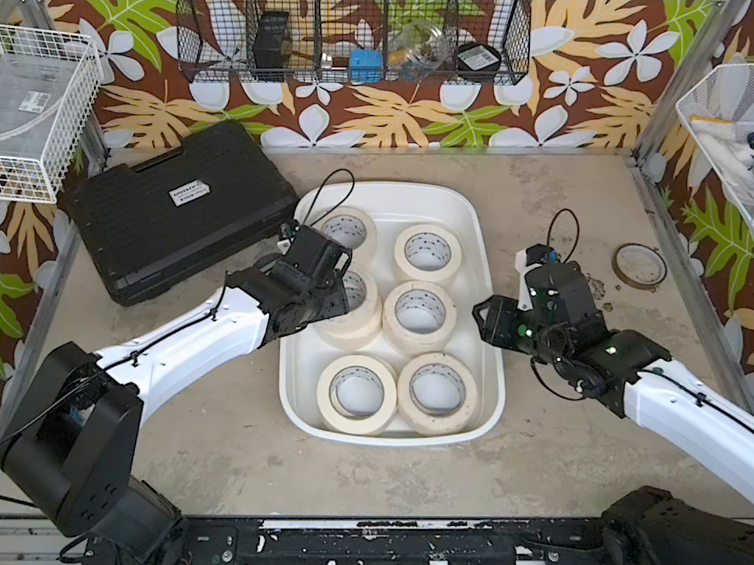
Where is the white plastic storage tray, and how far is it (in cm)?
(414, 357), 86.8 cm
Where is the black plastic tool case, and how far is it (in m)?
(167, 215), 1.051 m
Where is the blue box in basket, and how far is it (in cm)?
(366, 64), 96.9 cm
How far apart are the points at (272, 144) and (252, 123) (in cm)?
7.3
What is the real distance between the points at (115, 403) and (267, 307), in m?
0.197
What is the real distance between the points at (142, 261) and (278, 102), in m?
0.432
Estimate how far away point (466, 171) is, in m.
1.210
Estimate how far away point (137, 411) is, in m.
0.439
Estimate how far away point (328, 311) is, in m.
0.797
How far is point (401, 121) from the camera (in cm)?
122.2
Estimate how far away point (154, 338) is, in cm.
51.0
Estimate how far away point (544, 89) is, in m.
1.159
